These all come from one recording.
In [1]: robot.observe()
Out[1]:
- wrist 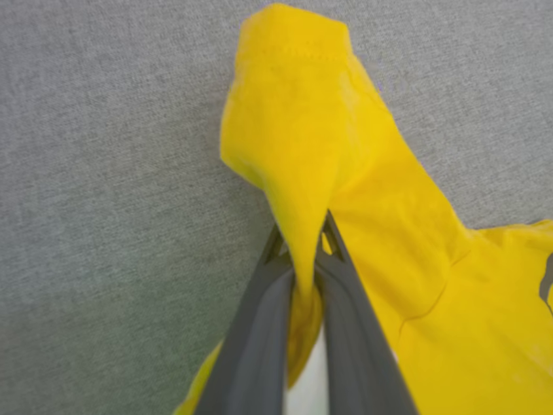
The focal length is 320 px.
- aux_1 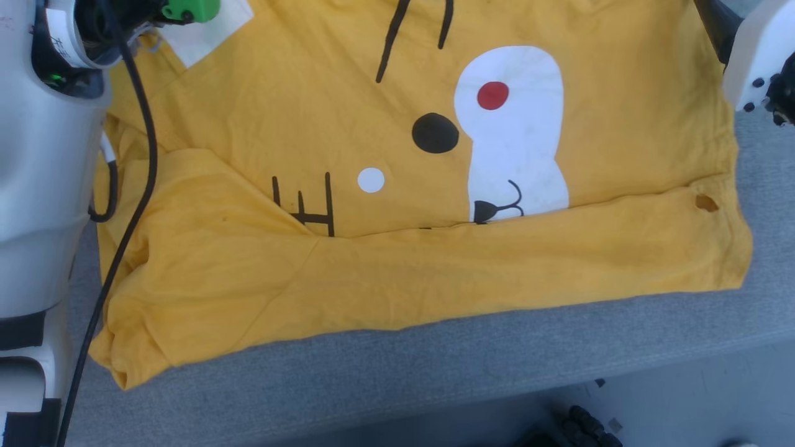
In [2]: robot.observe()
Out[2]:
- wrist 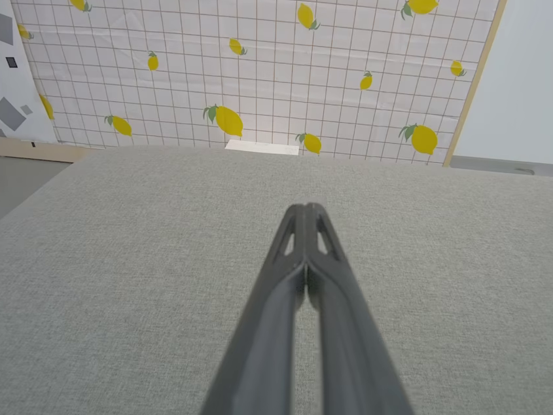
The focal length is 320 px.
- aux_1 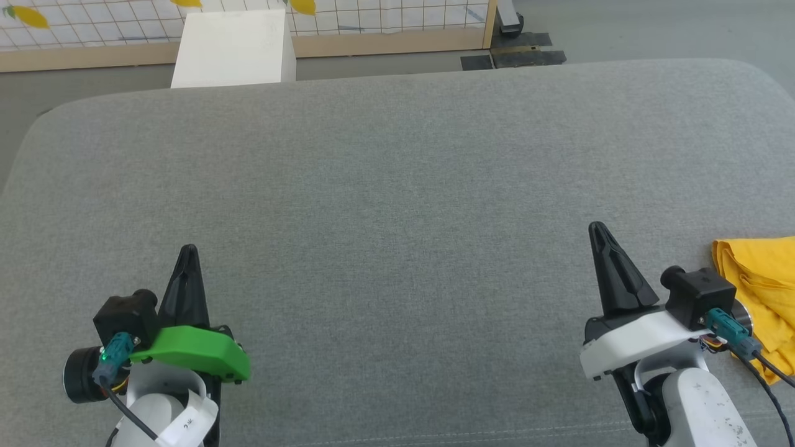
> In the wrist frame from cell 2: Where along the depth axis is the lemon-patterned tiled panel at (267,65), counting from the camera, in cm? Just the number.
84.4
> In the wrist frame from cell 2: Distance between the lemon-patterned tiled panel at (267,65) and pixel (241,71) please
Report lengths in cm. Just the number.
7.4
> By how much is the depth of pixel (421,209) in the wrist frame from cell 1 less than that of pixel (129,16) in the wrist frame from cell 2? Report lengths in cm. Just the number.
66.6
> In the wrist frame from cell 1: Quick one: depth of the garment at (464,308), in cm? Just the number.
13.7
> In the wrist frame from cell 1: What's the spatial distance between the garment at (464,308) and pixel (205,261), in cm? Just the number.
11.4
